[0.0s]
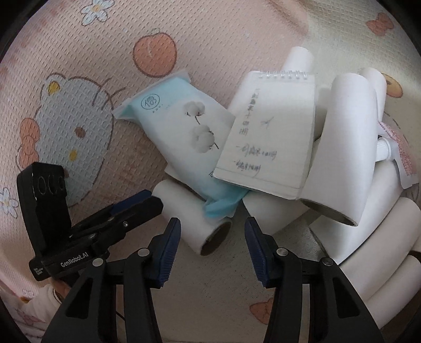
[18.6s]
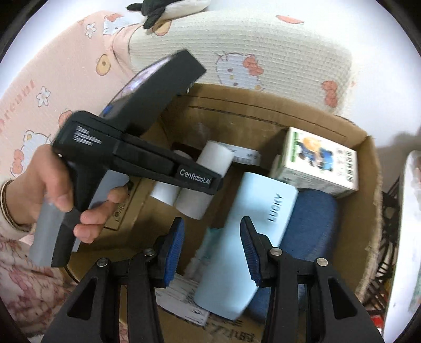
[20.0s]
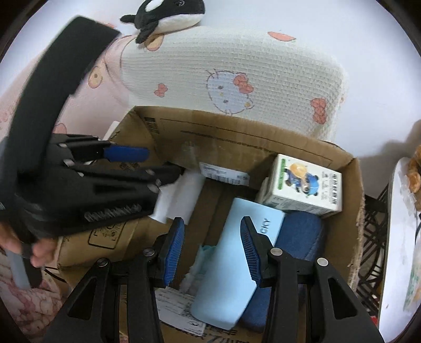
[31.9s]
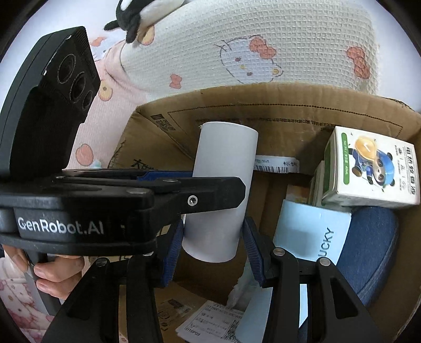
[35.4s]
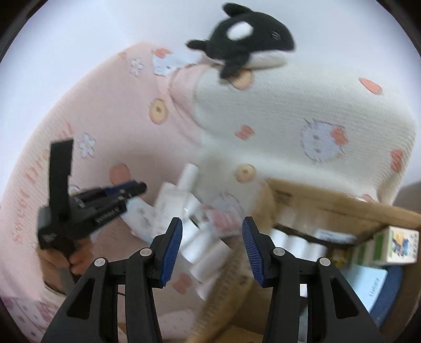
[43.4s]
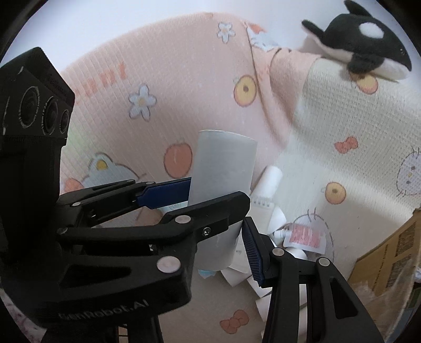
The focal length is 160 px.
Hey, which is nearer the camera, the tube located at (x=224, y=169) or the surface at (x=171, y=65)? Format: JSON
{"estimate": "tube located at (x=224, y=169)"}

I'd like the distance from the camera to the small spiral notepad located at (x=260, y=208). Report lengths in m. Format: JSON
{"estimate_m": 0.273}

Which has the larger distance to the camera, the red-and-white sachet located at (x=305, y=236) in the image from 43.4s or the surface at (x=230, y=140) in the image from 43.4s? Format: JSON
{"estimate": "red-and-white sachet located at (x=305, y=236) in the image from 43.4s"}

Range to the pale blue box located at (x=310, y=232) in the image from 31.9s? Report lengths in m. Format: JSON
{"estimate_m": 0.093}

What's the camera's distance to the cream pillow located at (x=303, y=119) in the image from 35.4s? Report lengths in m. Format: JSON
{"estimate_m": 0.259}

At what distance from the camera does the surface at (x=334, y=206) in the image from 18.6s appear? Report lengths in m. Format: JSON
{"estimate_m": 0.132}

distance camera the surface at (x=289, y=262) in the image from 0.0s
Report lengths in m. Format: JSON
{"estimate_m": 0.067}

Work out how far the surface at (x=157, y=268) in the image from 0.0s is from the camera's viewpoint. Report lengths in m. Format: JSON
{"estimate_m": 0.068}

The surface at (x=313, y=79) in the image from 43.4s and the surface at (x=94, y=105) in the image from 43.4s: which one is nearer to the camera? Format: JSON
{"estimate": "surface at (x=94, y=105) in the image from 43.4s"}

